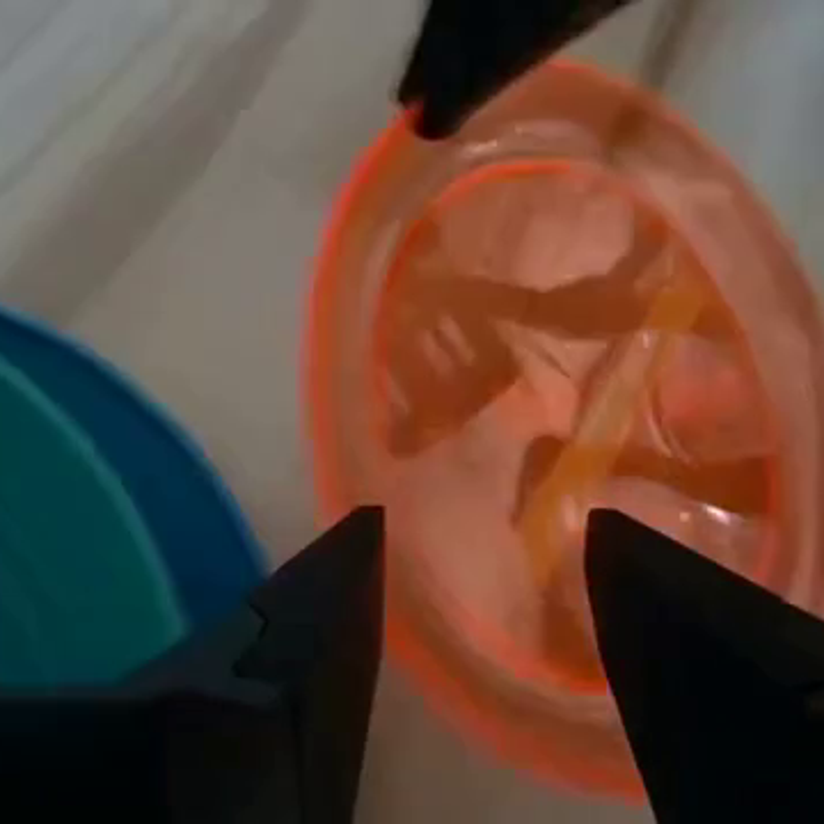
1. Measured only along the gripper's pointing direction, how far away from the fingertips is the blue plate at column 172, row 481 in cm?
5.0cm
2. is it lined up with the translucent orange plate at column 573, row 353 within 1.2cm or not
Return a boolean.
false
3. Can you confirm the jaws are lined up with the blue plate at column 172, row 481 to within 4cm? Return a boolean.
false
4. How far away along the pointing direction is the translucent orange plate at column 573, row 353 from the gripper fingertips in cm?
7.7cm
